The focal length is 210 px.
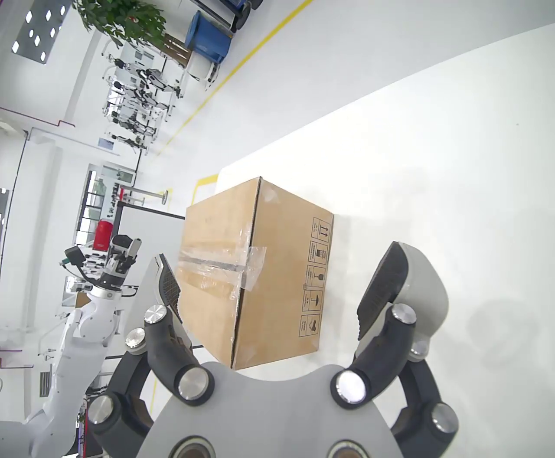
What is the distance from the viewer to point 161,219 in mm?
966

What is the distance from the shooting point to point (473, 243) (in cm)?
22.2

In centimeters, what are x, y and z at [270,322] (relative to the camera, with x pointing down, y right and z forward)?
(12.2, -0.4, 28.1)

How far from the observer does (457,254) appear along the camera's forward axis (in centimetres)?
23.2

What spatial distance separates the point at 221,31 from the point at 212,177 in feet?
7.481

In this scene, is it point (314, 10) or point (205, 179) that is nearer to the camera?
point (314, 10)

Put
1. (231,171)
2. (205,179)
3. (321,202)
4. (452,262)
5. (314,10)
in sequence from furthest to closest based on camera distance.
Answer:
(205,179) → (314,10) → (231,171) → (321,202) → (452,262)

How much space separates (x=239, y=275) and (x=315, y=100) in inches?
59.24

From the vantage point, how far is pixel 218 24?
272.7cm

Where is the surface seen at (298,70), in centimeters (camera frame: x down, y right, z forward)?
(-127.0, 19.7, 161.7)

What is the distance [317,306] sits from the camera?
34.0cm

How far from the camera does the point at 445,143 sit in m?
0.260

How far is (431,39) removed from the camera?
0.882 m

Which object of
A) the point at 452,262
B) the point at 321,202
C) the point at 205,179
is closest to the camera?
the point at 452,262

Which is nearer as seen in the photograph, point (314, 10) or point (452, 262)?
point (452, 262)

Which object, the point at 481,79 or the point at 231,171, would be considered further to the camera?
the point at 231,171

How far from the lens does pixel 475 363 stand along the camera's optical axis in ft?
0.653

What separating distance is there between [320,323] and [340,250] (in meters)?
0.123

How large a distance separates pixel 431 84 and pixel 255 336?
422 mm

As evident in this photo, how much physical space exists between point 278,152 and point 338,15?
1663mm

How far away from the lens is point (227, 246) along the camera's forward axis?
0.303 metres

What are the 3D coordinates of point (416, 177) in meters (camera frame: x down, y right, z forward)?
(-0.072, 0.195, 0.281)

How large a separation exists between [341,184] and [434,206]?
0.148m
